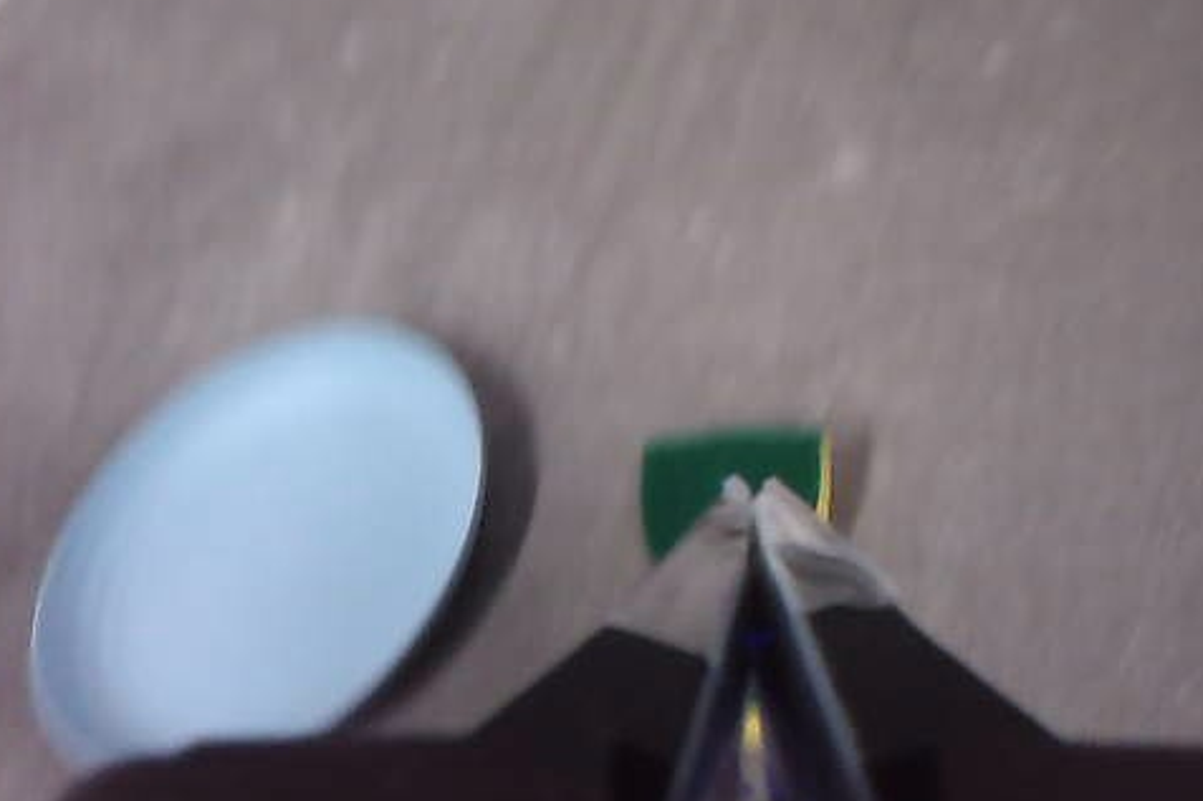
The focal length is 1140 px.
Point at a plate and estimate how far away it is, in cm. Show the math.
Pixel: (256, 557)
Endpoints: (46, 570), (478, 503)
Span in pixels = √((478 - 46)² + (570 - 503)²) = 437 px
True span ≈ 18.5 cm
Distance = focal length · true span / span in pixels = 1140 · 18.5 / 437 = 48.3 cm
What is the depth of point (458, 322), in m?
0.531
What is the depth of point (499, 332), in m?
0.519
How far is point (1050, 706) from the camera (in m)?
0.350
